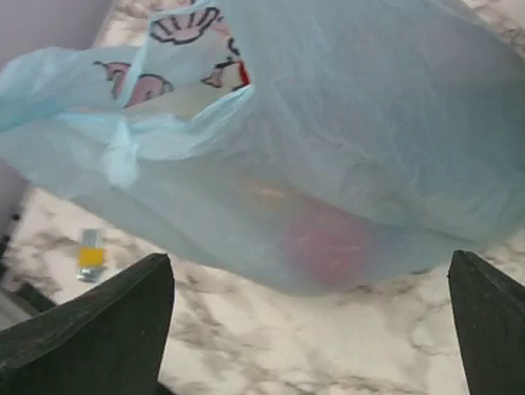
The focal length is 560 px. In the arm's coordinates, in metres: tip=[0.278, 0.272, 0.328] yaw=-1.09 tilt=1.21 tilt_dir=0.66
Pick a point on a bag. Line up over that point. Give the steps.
Bag: at (378, 147)
Where the gripper would land: (497, 326)
Offset right in the image ≈ -0.022 m
Offset up in the image ≈ 0.081 m
Image right, in the arm's axes = (cos(yaw), sin(yaw)) = (cos(-1.09), sin(-1.09)) = (0.462, -0.887)
Image up, in the arm's axes = (-sin(yaw), cos(yaw)) = (0.887, 0.462)
Move = offset right * image right + offset up * image up = -0.022 * (0.462, -0.887) + 0.081 * (0.887, 0.462) = (0.062, 0.057) m
Goal = tip + move = (0.278, 0.272) + (0.062, 0.057) = (0.340, 0.329) m
Distance to move = sqrt(0.062^2 + 0.057^2) = 0.084 m
Lined up before the move (within 0.02 m)? 0.084 >= 0.02, so no
